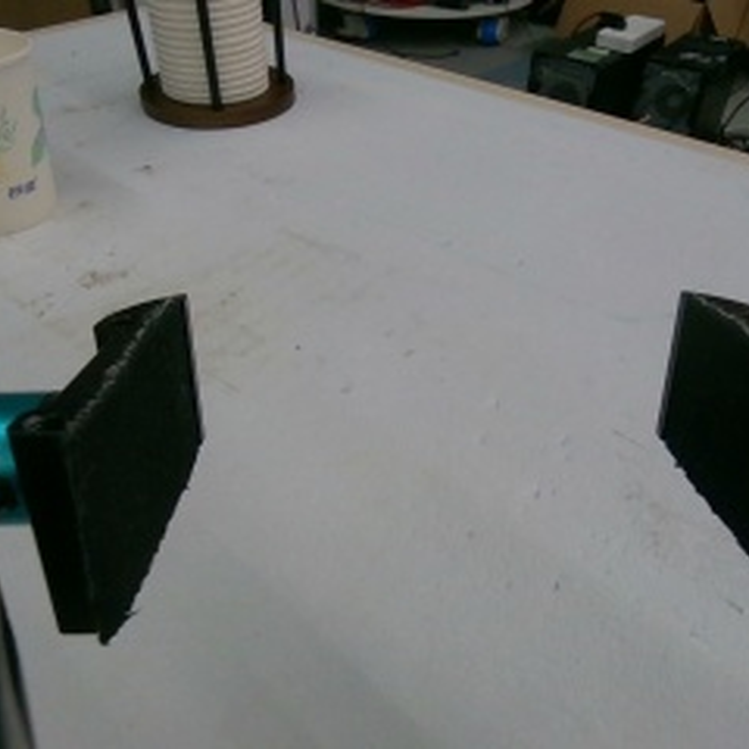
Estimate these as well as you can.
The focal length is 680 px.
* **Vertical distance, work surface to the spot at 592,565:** 0.0 cm
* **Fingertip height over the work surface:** 9.5 cm
